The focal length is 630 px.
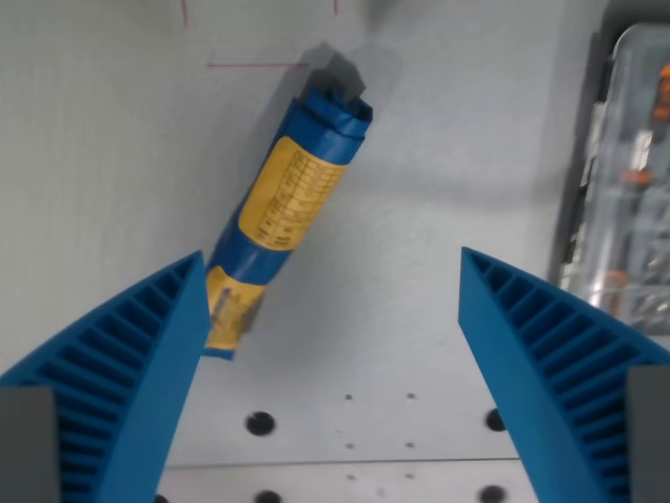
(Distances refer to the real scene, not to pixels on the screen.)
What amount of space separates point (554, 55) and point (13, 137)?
250mm

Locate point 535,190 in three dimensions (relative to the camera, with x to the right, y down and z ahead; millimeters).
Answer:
(99, -30, 315)

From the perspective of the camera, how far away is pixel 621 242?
1.020 ft

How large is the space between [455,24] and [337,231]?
0.111m

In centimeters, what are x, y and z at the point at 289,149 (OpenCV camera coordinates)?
(-2.0, -4.4, 27.3)

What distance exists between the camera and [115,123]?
0.298 m

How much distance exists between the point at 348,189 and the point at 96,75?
0.125 meters

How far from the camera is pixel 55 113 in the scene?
29.5 cm

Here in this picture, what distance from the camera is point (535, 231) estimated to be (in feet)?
1.065

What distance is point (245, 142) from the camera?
30.2 cm

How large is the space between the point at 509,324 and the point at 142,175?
0.232 m

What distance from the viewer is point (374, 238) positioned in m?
0.326

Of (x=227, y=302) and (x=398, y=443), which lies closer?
(x=227, y=302)

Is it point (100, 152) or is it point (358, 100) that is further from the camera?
point (100, 152)

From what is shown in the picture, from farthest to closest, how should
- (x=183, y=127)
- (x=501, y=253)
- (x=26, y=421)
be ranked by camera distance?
(x=501, y=253) > (x=183, y=127) > (x=26, y=421)

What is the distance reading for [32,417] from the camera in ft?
0.292

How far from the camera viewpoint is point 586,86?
0.293 meters

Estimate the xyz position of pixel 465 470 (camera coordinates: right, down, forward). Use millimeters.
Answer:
(81, 137, 397)

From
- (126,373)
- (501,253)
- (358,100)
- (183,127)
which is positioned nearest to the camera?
(126,373)

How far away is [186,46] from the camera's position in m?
0.283

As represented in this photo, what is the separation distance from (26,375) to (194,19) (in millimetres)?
217

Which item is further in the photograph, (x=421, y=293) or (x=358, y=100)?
(x=421, y=293)

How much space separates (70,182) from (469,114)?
0.193m
